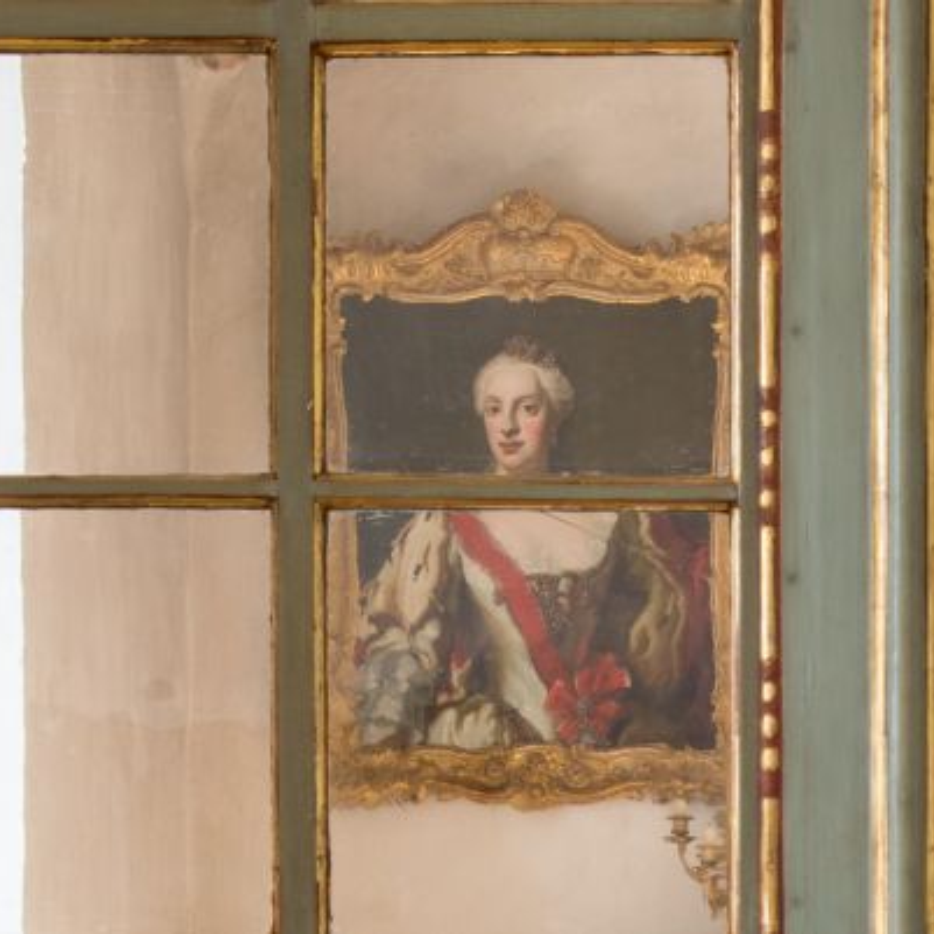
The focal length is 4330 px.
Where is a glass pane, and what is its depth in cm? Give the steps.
Pixel: (68, 264)
Edge pixels: (54, 473), (73, 54)
Size in pixels = √((73 − 54)² + (473 − 54)²) = 419 px
Real size ≈ 43.5 cm
Depth = focal length × real size ÷ size in pixels = 4330 × 43.5 ÷ 419 = 449.5 cm
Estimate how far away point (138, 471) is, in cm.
447.7
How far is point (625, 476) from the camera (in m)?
4.496
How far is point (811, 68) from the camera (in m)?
4.526
